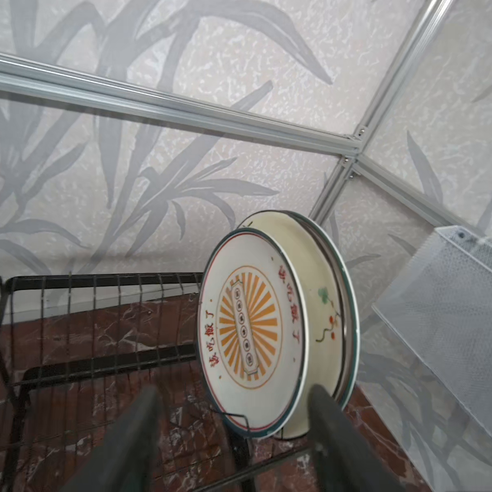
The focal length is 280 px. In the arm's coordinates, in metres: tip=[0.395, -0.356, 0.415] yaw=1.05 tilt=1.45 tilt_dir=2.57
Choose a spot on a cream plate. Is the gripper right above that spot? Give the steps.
Cream plate: at (320, 273)
Spot straight below the gripper: below the picture
Offset right in the picture: about 0.082 m
Offset up in the picture: about 0.120 m
Picture right, in the arm's axes = (cos(yaw), sin(yaw)) = (cos(1.05), sin(1.05)) = (0.498, 0.867)
Picture up, in the arm's axes = (-sin(yaw), cos(yaw)) = (-0.867, 0.498)
Move = offset right * picture right + offset up * picture up = 0.082 * (0.498, 0.867) + 0.120 * (-0.867, 0.498) = (-0.063, 0.131) m
Target = tip + move = (0.395, -0.356) + (-0.063, 0.131) = (0.332, -0.225) m
Length of the move = sqrt((-0.063)^2 + 0.131^2) = 0.145 m
Lined up (within 0.02 m)? 0.145 >= 0.02, so no
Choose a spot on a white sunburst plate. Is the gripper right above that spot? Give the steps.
White sunburst plate: at (245, 324)
Spot straight below the gripper: below the picture
Offset right in the picture: about 0.058 m
Offset up in the picture: about 0.140 m
Picture right, in the arm's axes = (cos(yaw), sin(yaw)) = (cos(1.05), sin(1.05)) = (0.498, 0.867)
Picture up, in the arm's axes = (-sin(yaw), cos(yaw)) = (-0.867, 0.498)
Move = offset right * picture right + offset up * picture up = 0.058 * (0.498, 0.867) + 0.140 * (-0.867, 0.498) = (-0.092, 0.120) m
Target = tip + move = (0.395, -0.356) + (-0.092, 0.120) = (0.303, -0.236) m
Length of the move = sqrt((-0.092)^2 + 0.120^2) = 0.151 m
Lined up (within 0.02 m)? 0.151 >= 0.02, so no
